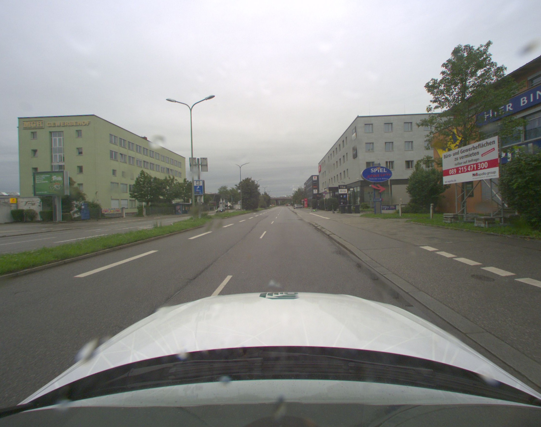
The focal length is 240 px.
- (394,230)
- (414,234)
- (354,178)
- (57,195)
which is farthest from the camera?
(354,178)

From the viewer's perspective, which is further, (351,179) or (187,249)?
(351,179)

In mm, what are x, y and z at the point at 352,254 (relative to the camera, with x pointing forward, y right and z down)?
(6932, 2415, 1189)

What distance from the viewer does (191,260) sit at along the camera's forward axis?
21.9ft

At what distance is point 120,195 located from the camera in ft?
167

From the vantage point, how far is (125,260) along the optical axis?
7.00m

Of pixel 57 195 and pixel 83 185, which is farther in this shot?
pixel 83 185

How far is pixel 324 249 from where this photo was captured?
7.87 m

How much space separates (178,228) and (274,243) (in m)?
7.26

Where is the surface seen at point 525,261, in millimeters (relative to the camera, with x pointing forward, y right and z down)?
(4951, 5433, 1004)

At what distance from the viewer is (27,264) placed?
586cm

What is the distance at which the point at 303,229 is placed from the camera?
47.3 feet

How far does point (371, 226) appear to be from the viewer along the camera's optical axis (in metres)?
12.7

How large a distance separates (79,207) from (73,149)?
21070mm

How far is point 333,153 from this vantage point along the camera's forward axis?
5782 centimetres

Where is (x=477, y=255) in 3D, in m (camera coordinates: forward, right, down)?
(5.68, 5.05, 1.00)

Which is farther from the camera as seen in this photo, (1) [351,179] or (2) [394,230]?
(1) [351,179]

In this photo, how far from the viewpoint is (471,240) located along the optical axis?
7.08 m

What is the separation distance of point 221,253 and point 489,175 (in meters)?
10.3

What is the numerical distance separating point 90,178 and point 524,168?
55439 millimetres

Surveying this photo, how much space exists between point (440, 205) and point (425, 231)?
16.9 meters

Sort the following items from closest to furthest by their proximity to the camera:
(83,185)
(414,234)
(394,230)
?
(414,234)
(394,230)
(83,185)

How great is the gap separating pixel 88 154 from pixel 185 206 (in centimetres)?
2236
